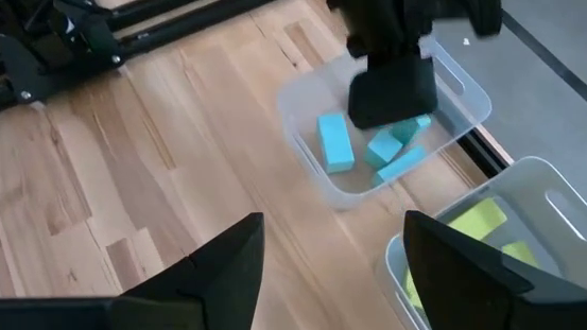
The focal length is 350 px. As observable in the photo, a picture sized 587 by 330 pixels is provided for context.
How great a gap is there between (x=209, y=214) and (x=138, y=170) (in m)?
0.099

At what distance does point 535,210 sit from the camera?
353 millimetres

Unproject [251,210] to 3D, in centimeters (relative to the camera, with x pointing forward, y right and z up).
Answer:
(37.9, -4.6, -5.0)

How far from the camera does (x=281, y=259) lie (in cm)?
36.0

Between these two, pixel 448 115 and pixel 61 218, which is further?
pixel 448 115

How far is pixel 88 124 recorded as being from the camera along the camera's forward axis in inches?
16.40

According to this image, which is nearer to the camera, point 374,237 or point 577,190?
point 374,237

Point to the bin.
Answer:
(313,171)

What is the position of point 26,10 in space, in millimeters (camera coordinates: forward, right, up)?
(341, -260, 150)

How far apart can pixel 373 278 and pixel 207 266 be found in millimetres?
317

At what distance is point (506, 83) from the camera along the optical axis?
4.986ft

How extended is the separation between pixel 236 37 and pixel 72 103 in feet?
0.727

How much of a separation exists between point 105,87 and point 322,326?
0.382m

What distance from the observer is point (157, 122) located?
0.420m

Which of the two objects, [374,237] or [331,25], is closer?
[374,237]

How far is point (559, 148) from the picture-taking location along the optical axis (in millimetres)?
1380

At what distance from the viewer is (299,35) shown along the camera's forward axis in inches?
18.92

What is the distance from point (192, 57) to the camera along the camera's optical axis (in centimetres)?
46.0
